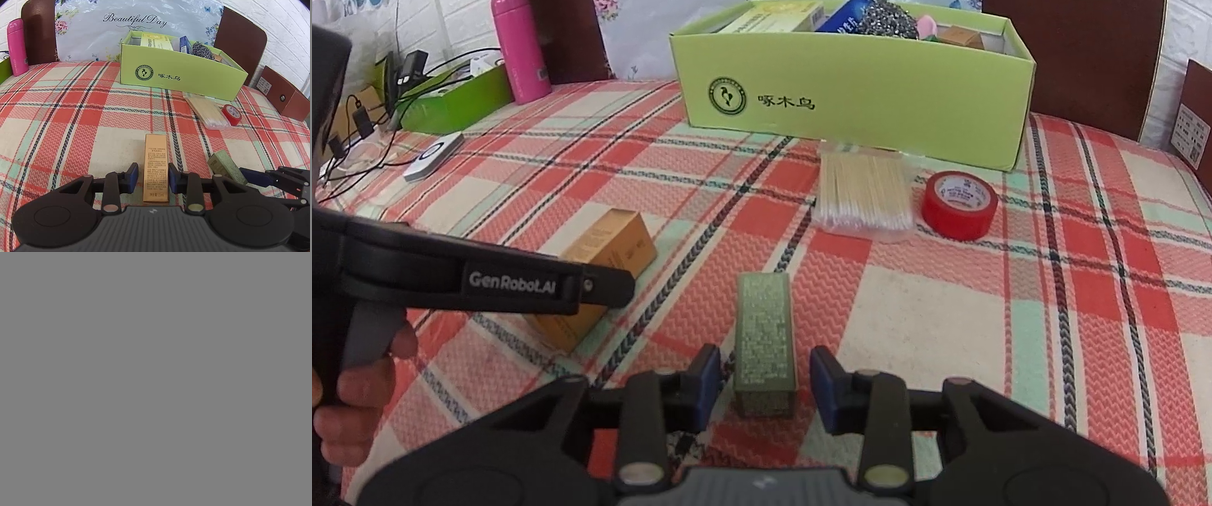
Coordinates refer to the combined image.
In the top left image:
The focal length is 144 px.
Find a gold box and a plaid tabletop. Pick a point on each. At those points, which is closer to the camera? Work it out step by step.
Gold box: at (156, 168), depth ≈ 13.3 cm
Plaid tabletop: at (67, 120), depth ≈ 19.7 cm
Comparison: 13.3 < 19.7
Answer: gold box
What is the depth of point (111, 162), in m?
0.168
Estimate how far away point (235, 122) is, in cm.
25.8
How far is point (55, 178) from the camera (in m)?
0.136
